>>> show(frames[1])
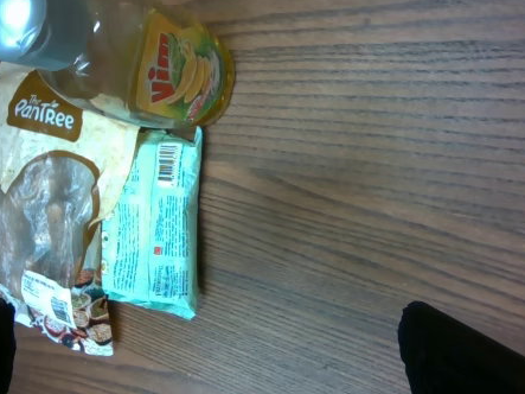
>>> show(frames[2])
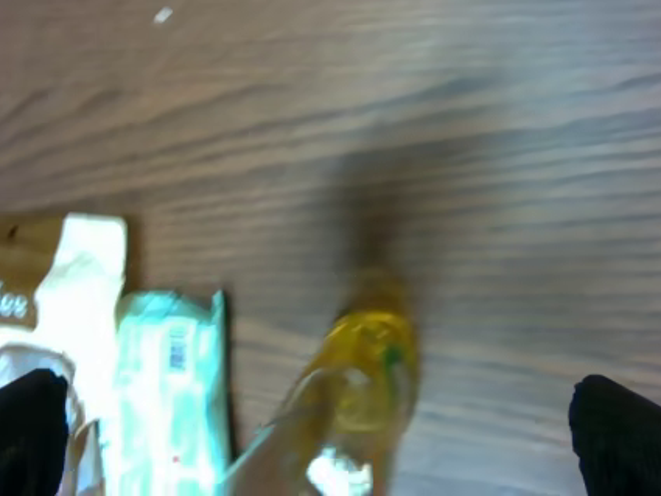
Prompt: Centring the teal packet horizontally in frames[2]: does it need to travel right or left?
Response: right

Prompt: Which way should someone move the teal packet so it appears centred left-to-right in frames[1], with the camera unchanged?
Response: right

